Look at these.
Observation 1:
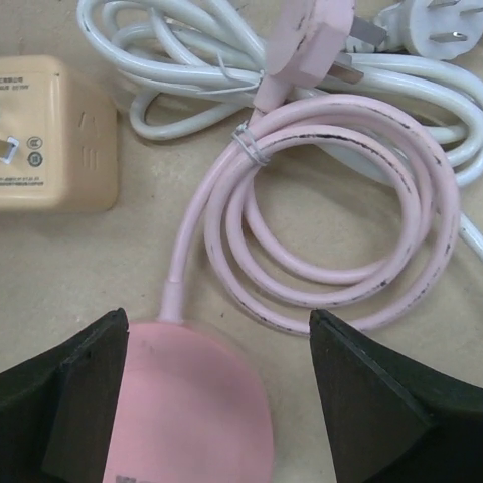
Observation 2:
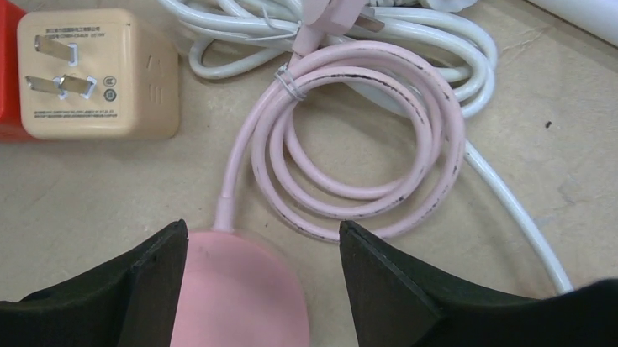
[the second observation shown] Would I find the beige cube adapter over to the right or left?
left
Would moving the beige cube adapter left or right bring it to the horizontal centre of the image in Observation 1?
right
